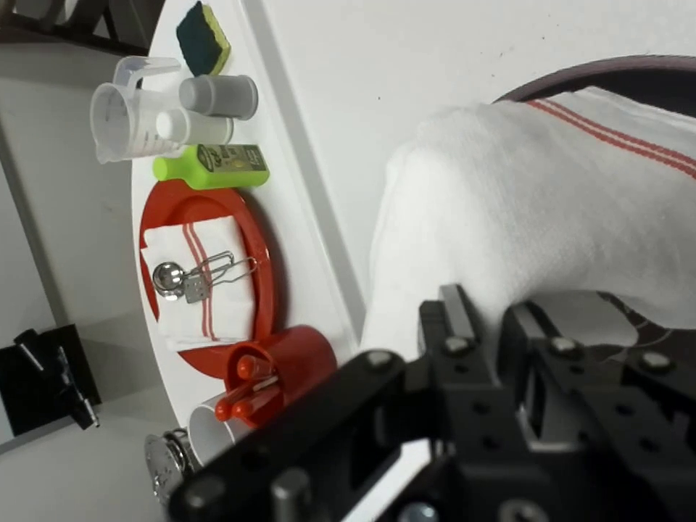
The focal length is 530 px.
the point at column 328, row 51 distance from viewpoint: 48.2 centimetres
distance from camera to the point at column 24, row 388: 129.1 centimetres
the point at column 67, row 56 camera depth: 167.7 centimetres
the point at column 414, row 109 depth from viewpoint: 43.7 centimetres
